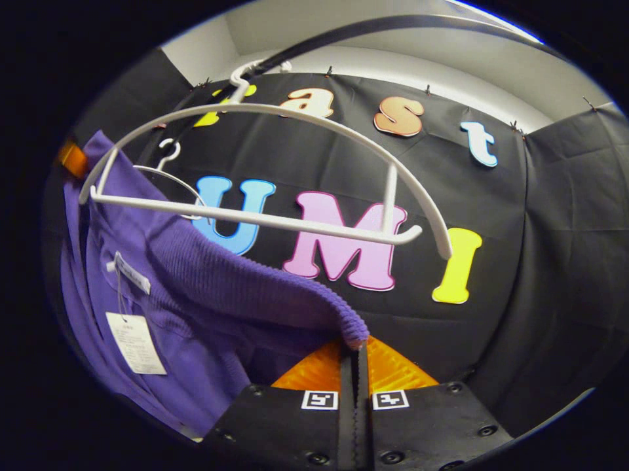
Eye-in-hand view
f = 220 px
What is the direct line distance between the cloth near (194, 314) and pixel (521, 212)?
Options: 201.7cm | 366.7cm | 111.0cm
111.0cm
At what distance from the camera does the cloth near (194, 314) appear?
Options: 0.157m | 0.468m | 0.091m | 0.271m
0.157m
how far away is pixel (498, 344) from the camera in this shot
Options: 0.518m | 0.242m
0.518m
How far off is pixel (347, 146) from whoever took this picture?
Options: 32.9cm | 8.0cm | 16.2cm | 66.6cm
66.6cm
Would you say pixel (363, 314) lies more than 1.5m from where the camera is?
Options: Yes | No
No
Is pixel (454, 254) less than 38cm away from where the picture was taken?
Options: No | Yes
No
